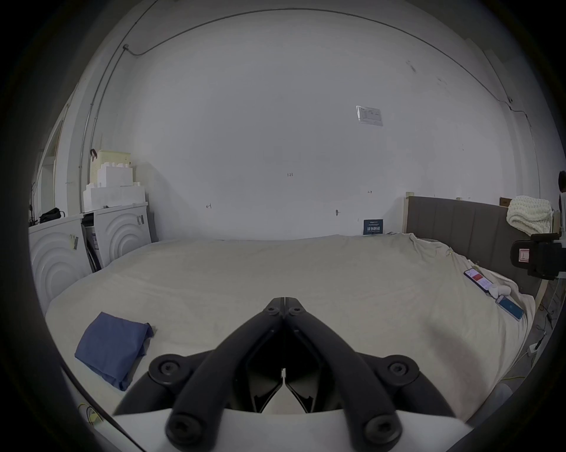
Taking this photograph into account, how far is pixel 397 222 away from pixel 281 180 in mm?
1009

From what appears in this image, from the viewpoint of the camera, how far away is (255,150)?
114.3 centimetres

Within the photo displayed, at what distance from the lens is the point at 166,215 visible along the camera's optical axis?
1267 mm

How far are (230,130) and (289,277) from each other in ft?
3.76

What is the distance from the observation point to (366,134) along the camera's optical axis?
107.6 cm

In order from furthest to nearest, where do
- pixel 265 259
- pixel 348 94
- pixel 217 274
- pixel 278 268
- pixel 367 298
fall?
pixel 348 94
pixel 265 259
pixel 278 268
pixel 217 274
pixel 367 298

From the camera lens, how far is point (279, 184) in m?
1.18

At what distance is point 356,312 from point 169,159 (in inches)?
65.14

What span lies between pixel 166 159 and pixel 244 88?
90.6 cm

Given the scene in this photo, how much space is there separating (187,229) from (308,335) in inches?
57.85

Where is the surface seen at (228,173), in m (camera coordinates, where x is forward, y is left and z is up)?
(1.183, 0.413, 0.401)

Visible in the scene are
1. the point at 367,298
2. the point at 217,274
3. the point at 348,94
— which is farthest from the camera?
the point at 348,94

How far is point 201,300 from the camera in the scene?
463 mm

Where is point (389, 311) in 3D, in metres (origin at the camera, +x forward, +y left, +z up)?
(0.371, -0.300, -0.239)

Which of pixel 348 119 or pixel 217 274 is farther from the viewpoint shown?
pixel 348 119

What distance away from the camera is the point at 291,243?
1.06m

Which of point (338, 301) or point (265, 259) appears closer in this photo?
point (338, 301)

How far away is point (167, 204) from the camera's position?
1.25m

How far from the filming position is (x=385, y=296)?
0.44 meters

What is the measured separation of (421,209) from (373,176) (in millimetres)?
439

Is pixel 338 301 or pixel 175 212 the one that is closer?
pixel 338 301

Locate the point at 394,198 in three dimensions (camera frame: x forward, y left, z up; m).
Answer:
(1.155, -0.901, 0.229)

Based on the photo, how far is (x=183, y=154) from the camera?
45.68 inches
